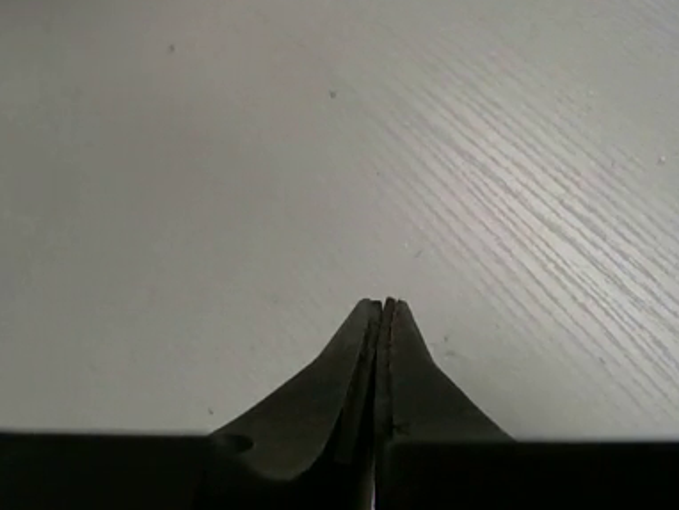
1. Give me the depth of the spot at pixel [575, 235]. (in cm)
25.7 cm
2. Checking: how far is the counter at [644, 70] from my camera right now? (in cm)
25.8 cm
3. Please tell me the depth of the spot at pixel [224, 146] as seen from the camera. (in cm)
30.9 cm
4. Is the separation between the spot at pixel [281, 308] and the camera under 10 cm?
no
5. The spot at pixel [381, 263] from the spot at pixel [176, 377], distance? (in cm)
9.9 cm
